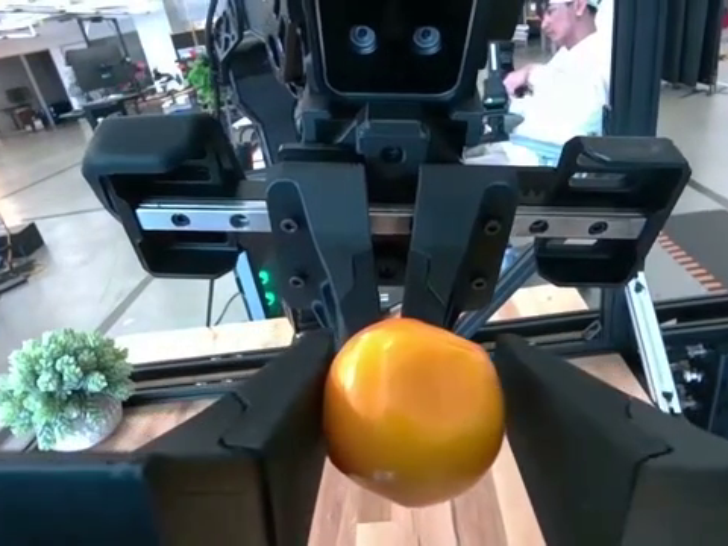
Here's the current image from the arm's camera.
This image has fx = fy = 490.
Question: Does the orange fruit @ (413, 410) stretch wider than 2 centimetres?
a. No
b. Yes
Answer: b

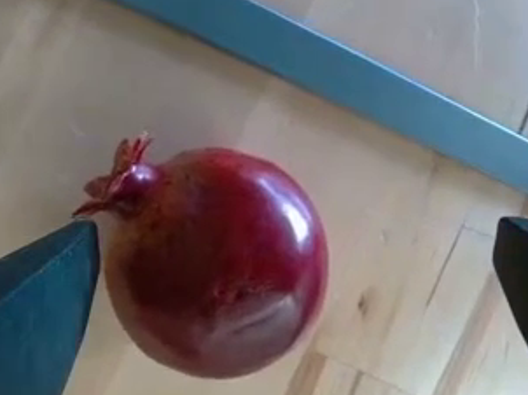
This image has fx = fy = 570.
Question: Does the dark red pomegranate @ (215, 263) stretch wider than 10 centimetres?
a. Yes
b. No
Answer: b

